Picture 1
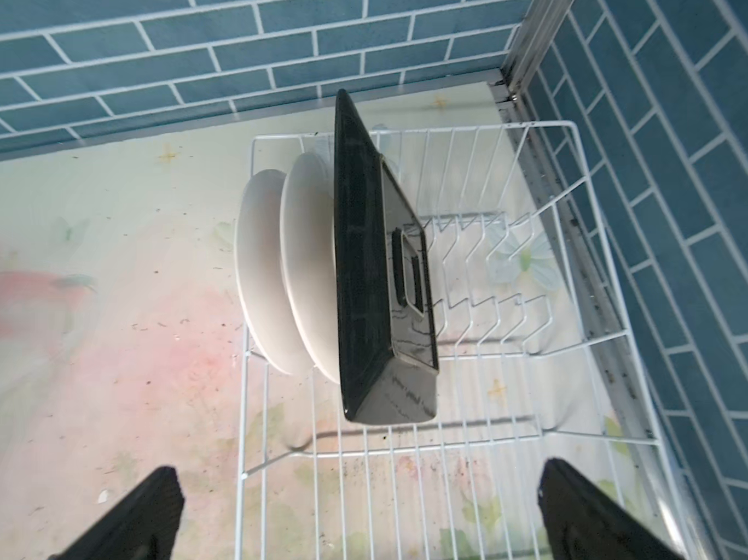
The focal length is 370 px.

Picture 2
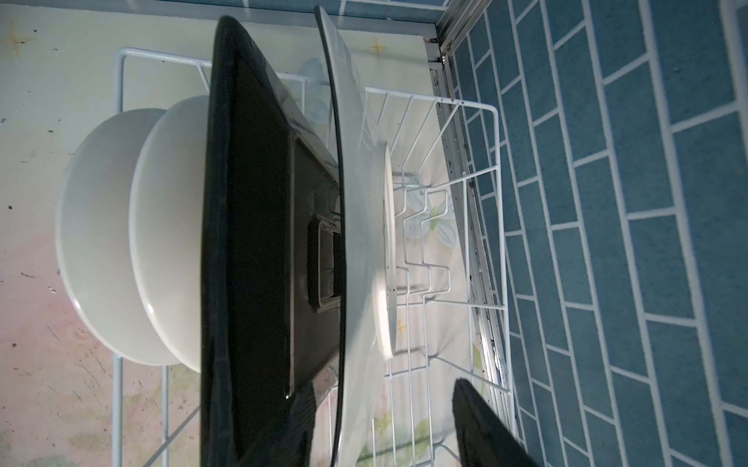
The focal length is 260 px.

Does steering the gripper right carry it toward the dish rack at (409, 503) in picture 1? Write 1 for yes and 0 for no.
1
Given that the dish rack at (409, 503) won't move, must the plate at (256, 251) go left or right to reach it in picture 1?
Right
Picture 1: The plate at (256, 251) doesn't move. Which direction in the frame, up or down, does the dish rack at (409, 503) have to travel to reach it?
Up
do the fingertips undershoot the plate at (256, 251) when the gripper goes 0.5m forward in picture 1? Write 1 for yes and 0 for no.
0
